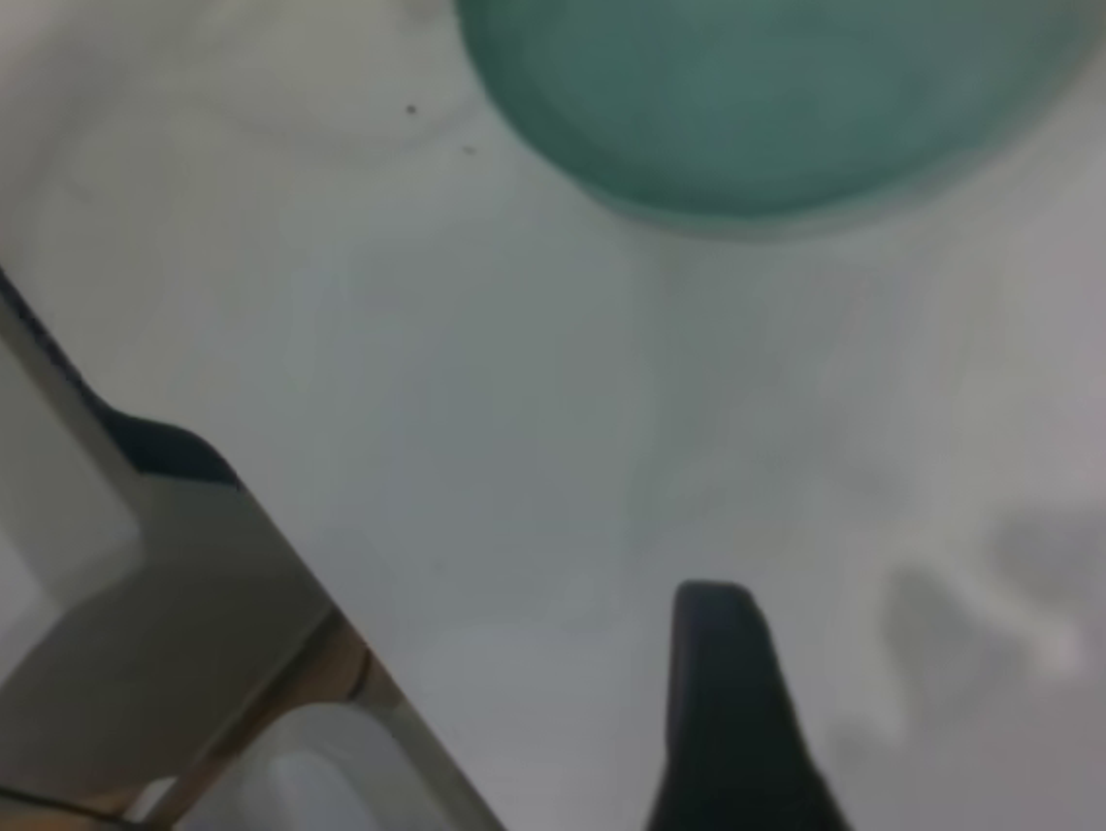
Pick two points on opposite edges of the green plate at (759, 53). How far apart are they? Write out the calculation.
Real span ≈ 17.8 cm
Edge pixels: (472, 61), (1083, 61)
Span in pixels = 1083 - 472 = 611 px
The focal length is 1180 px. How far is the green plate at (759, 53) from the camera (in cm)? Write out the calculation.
Depth = focal length · real span / span in pixels = 1180 · 17.8 / 611 = 34.4 cm
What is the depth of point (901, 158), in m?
0.338
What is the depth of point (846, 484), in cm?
32.9
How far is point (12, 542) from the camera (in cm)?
91.8
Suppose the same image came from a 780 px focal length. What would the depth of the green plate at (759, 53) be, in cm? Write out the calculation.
Depth = focal length · real span / span in pixels = 780 · 17.8 / 611 = 22.7 cm
